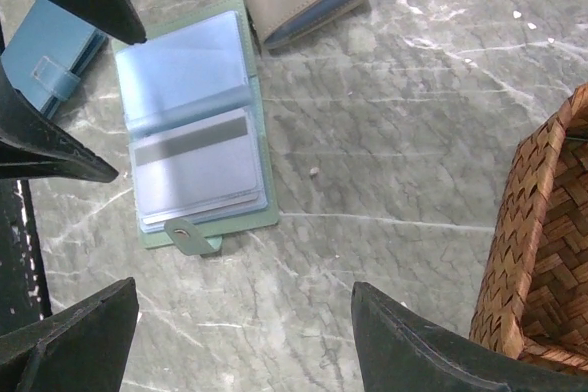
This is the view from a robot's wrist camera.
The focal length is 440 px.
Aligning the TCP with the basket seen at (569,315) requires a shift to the right.
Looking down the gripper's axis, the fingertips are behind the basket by three centimetres.
